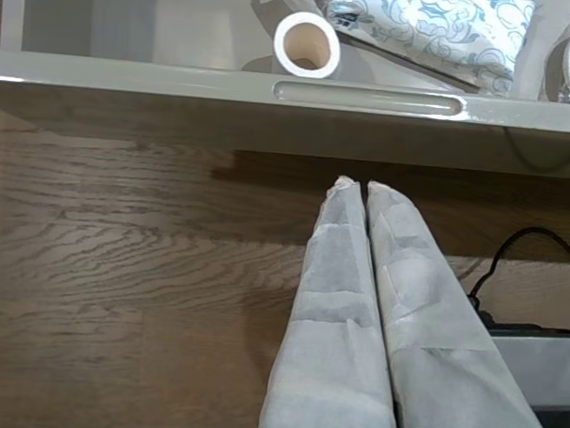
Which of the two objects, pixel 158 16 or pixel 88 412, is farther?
pixel 88 412

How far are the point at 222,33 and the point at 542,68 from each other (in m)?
0.337

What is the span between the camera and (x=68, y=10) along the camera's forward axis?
1.656 ft

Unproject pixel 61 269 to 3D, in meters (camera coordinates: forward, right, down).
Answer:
(0.946, -0.368, 0.091)

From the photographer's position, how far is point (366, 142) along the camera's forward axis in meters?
0.483

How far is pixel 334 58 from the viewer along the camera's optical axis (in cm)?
48.2

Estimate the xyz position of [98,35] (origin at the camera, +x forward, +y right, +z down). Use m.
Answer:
(0.572, -0.184, -0.176)

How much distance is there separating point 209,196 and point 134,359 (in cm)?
30.0

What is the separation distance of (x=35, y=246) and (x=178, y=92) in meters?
0.689

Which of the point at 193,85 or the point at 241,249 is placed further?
the point at 241,249

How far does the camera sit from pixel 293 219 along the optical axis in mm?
965

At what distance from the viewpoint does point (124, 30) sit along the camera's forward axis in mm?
573

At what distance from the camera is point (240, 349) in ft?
3.128

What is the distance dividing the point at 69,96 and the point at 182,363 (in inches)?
25.36

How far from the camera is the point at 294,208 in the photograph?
3.170ft

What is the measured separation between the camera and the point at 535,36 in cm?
59.3

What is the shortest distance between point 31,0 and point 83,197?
1.837 ft

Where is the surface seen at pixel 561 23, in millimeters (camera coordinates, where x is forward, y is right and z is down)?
(594, 296, -204)

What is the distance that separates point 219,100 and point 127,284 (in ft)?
2.128

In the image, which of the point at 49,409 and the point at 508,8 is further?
the point at 49,409

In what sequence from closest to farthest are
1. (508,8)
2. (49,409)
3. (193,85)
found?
(193,85)
(508,8)
(49,409)

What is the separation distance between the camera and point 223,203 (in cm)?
96.2

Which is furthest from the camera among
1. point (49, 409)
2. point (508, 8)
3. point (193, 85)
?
point (49, 409)
